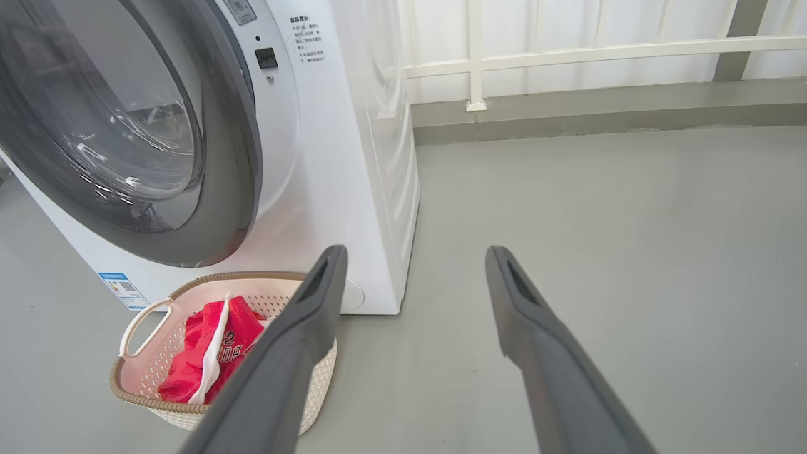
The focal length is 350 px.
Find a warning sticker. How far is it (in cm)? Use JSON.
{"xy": [118, 282], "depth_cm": 70.3}
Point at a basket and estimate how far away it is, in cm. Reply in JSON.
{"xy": [267, 289], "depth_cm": 62.9}
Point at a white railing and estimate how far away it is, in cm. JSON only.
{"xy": [679, 46], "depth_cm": 114.7}
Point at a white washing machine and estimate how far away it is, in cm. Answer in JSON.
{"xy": [257, 28], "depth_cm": 40.2}
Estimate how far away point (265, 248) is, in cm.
58.7
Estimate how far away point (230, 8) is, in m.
0.393
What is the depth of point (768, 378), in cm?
49.4
